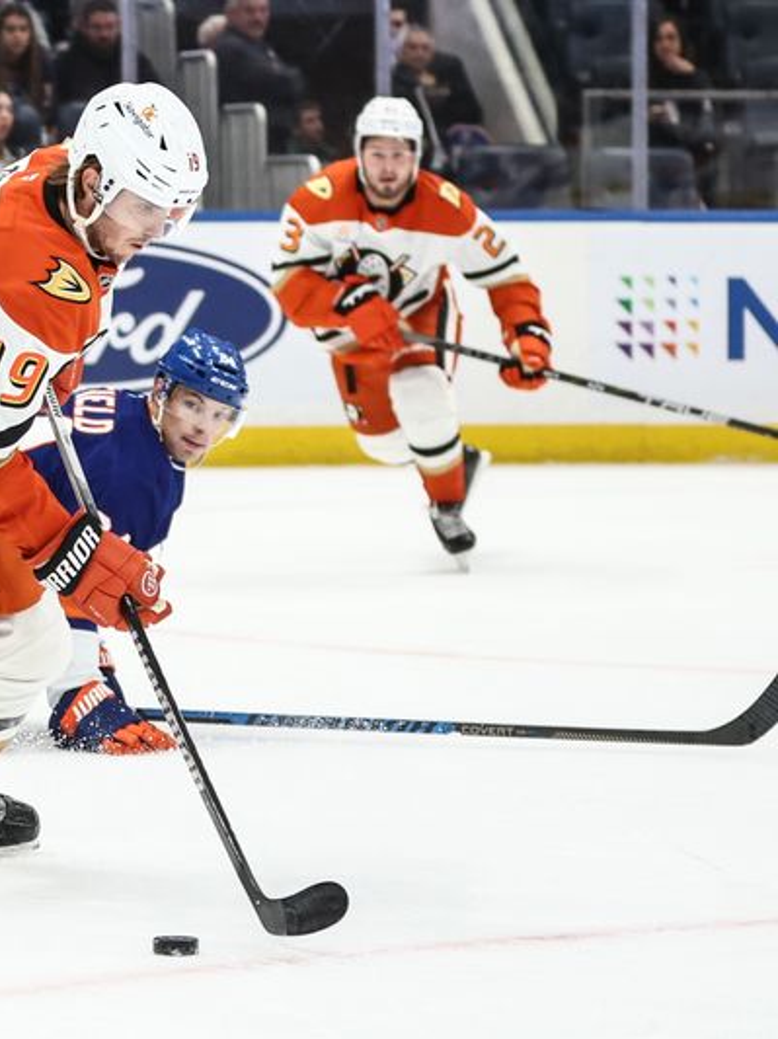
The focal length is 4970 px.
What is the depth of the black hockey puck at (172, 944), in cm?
540.6
